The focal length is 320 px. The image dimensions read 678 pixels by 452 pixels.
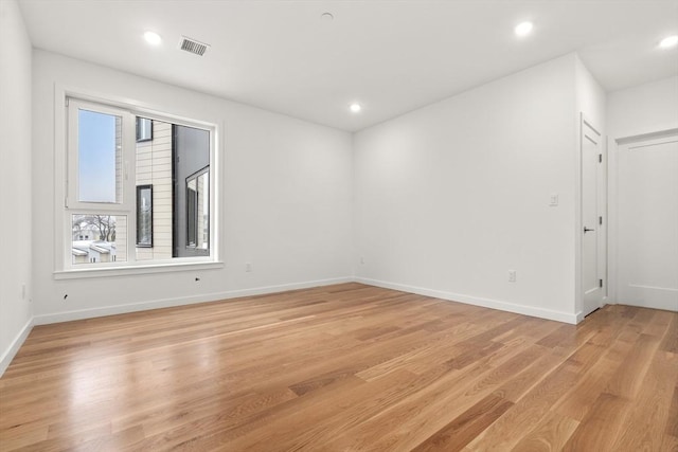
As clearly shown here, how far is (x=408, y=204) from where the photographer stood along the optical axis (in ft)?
15.9

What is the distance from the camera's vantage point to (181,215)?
5.24m

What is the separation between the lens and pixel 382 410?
1648 mm

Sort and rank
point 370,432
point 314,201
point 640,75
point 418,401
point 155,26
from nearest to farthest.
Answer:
point 370,432, point 418,401, point 155,26, point 640,75, point 314,201

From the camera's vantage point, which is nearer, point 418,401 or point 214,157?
point 418,401

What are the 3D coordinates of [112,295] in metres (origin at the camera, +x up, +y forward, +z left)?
(-0.77, 3.52, 2.48)

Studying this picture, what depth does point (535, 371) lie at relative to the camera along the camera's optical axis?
6.92 ft

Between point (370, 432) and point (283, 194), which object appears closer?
point (370, 432)

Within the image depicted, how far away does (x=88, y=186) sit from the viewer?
11.6ft

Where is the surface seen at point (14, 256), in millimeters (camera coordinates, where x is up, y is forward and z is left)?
(-229, 2396, 2420)

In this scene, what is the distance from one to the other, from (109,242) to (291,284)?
95.0 inches

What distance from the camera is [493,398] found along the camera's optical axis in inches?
69.5

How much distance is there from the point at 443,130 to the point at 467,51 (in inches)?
48.5

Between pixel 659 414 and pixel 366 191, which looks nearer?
pixel 659 414

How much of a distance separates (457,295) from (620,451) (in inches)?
110

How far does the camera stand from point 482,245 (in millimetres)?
3893

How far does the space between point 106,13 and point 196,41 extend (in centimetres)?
69

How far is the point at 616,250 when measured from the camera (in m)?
4.02

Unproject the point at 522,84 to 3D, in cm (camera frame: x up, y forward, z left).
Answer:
(156, 354, -202)

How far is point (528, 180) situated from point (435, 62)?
5.29 ft

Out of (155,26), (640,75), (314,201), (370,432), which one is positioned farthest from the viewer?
(314,201)

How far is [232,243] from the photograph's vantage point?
4.42 metres

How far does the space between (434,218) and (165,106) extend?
3.72 meters
